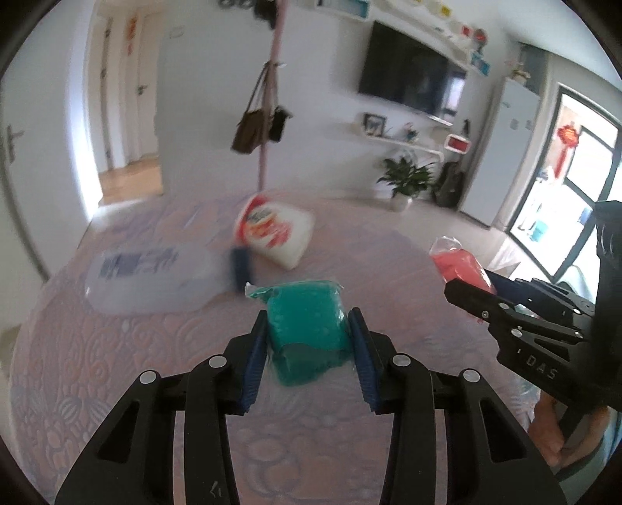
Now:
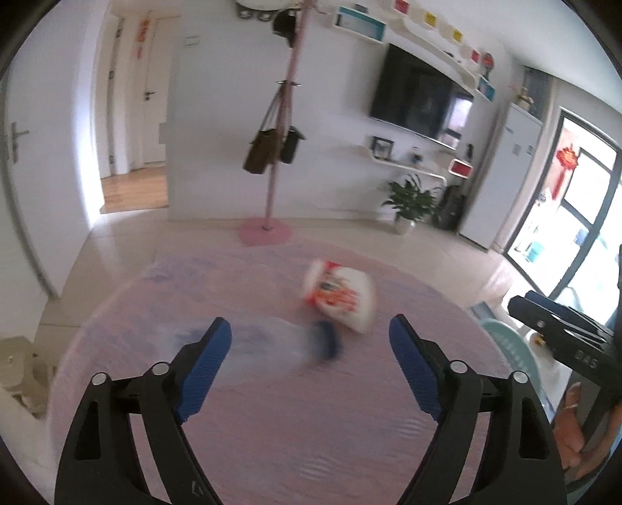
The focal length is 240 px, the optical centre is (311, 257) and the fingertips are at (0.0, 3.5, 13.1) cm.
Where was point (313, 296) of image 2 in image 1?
[240, 230]
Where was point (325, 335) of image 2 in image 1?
[233, 259]
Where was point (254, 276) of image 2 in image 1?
[198, 220]
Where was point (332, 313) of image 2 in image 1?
[259, 248]
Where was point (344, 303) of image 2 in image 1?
[270, 235]
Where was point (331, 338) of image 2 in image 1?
[242, 264]
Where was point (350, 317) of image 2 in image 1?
[277, 250]
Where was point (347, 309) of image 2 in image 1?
[273, 241]
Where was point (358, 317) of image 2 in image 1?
[285, 249]
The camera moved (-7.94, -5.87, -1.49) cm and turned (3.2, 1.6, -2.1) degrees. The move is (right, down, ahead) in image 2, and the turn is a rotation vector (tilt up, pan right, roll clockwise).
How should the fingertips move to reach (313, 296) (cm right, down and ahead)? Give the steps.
Same point in image 1: (240, 230)
Lens distortion: small
Corrected for the turn = (240, 230) rotated by (-3.2, -1.6, 2.1) degrees = (234, 241)
Parallax in x = 234 - 313 = -79 px
Pixels from centre = 234 - 311 = -77 px
Depth = (focal length * move right - pixels from centre * move ahead) / parallax = (240 * (-7.94) - (-77) * (-1.49)) / (-79) = (-1905.6 - 114.73) / (-79) = -2020.33 / (-79) = 25.6 cm
Right of the camera = (x - centre x) * depth / focal length = (313 - 311) * 25.6 / 240 = 0.2 cm
Down from the camera = (y - centre y) * depth / focal length = (296 - 257) * 25.6 / 240 = 4.2 cm
Offset = (right, down, depth) - fingertips = (0.2, 4.2, 25.6) - (0.0, 3.5, 13.1) = (0.2, 0.7, 12.5) cm
Between the fingers? no
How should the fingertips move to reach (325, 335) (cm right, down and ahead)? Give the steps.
Same point in image 1: (233, 259)
Lens distortion: small
Corrected for the turn = (233, 259) rotated by (-3.2, -1.6, 2.1) degrees = (225, 269)
Parallax in x = 225 - 325 = -100 px
Pixels from centre = 225 - 311 = -86 px
Depth = (focal length * move right - pixels from centre * move ahead) / parallax = (240 * (-7.94) - (-86) * (-1.49)) / (-100) = (-1905.6 - 128.14) / (-100) = -2033.74 / (-100) = 20.3 cm
Right of the camera: about 1.2 cm
Down from the camera: about 6.9 cm
Offset = (right, down, depth) - fingertips = (1.2, 6.9, 20.3) - (0.0, 3.5, 13.1) = (1.2, 3.4, 7.2) cm
Between the fingers? no
